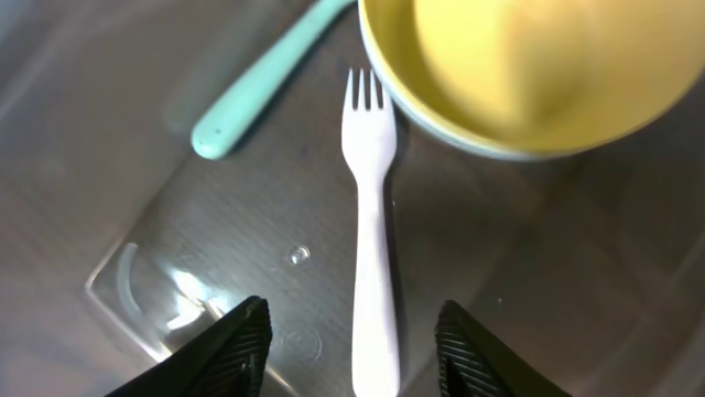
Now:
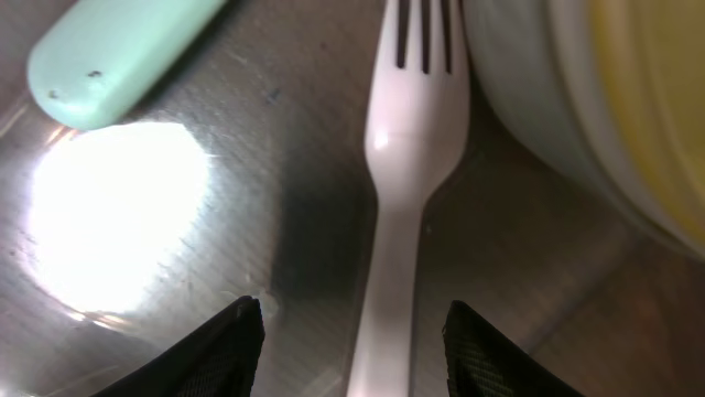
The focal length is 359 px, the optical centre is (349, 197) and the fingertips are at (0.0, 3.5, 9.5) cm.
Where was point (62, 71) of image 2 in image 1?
[205, 131]
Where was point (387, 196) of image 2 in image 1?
[359, 176]
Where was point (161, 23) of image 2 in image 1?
[244, 109]
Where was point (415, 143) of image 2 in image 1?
[368, 144]
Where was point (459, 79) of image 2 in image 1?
[387, 110]
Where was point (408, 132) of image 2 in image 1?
[363, 139]
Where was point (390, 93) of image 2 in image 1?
[351, 123]
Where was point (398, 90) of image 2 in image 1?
[355, 122]
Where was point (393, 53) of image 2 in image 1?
[353, 109]
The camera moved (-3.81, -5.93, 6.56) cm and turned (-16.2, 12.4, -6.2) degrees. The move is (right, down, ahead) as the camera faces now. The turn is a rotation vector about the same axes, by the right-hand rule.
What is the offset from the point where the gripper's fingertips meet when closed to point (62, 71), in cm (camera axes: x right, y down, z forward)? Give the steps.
Same point in image 1: (205, 131)
Lens distortion: small
Corrected for the turn = (205, 131) rotated by (16.2, -12.4, 6.2) degrees = (97, -25)
Parallax in y = -25 − 71 = -96 px
Pixels from centre = -25 − 197 = -222 px
Depth = (focal length × move down − pixels from centre × move ahead) ÷ parallax = (359 × (-5.93) − (-222) × 6.56) ÷ (-96) = (-2128.87 − (-1456.32)) ÷ (-96) = -672.55 ÷ (-96) = 7.0 cm
Right of the camera = (x − centre x) × depth ÷ focal length = (62 − 349) × 7.0 ÷ 359 = -5.6 cm
Down from the camera = (y − centre y) × depth ÷ focal length = (71 − 197) × 7.0 ÷ 359 = -2.5 cm
Offset = (right, down, depth) − fingertips = (-5.6, -2.5, 7.0) − (0.0, 3.5, 9.5) = (-5.6, -6.0, -2.5) cm
Between the fingers? no
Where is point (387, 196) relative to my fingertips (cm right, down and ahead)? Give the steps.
Same point in image 1: (359, 176)
Lens distortion: small
Corrected for the turn = (359, 176) rotated by (16.2, -12.4, 6.2) degrees = (287, 65)
Parallax in y = 65 − 196 = -131 px
Pixels from centre = 65 − 197 = -132 px
Depth = (focal length × move down − pixels from centre × move ahead) ÷ parallax = (359 × (-5.93) − (-132) × 6.56) ÷ (-131) = (-2128.87 − (-865.92)) ÷ (-131) = -1262.95 ÷ (-131) = 9.6 cm
Right of the camera = (x − centre x) × depth ÷ focal length = (387 − 349) × 9.6 ÷ 359 = 1.0 cm
Down from the camera = (y − centre y) × depth ÷ focal length = (196 − 197) × 9.6 ÷ 359 = 0.0 cm
Offset = (right, down, depth) − fingertips = (1.0, 0.0, 9.6) − (0.0, 3.5, 9.5) = (1.0, -3.5, 0.1) cm
Between the fingers? no
